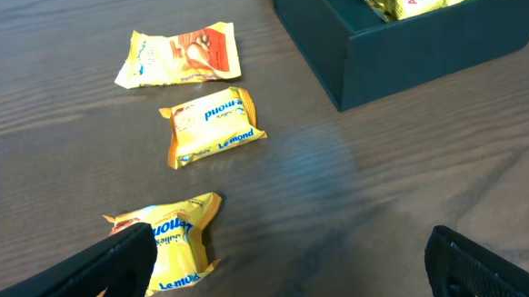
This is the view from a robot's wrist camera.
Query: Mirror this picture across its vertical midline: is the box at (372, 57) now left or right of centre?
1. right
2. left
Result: 2
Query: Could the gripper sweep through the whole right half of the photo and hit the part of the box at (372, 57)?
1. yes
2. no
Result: 1
